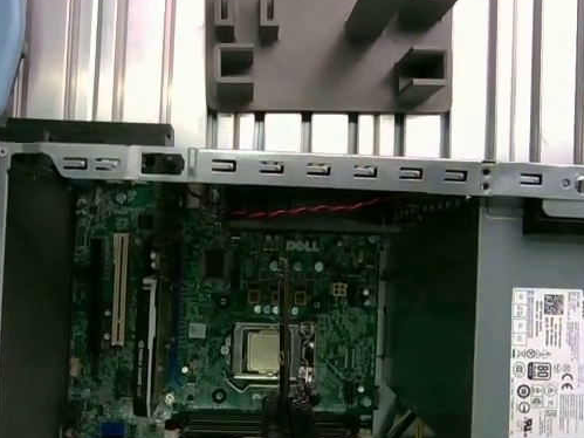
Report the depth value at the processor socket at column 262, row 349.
36.0 centimetres from the camera.
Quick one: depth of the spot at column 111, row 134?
Looks like 23.5 centimetres.
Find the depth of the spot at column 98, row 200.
Somewhere near 35.7 centimetres.
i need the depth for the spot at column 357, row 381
Roughly 37.3 centimetres from the viewpoint.
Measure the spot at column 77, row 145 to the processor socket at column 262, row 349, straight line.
Just about 21.9 centimetres.
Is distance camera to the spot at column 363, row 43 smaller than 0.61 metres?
yes
